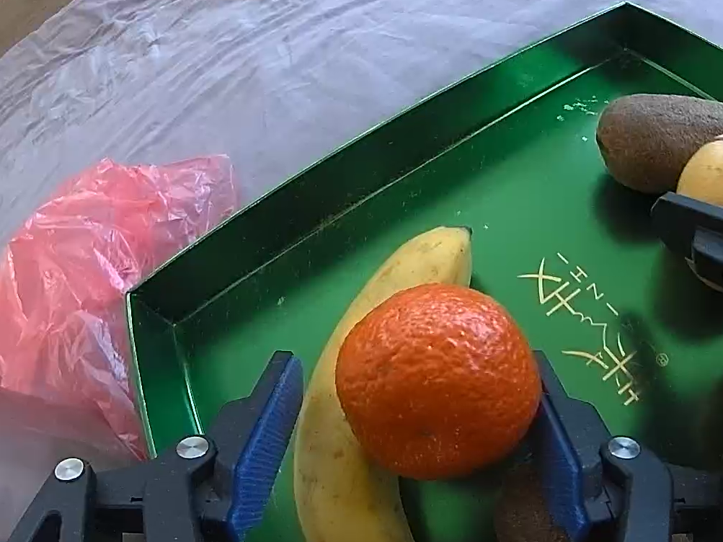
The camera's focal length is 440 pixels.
measured depth of the crumpled pink plastic sheet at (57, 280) ... 16 centimetres.
the orange tangerine grip opening ... 4 centimetres.
the green tray or the orange tangerine farther away ... The green tray.
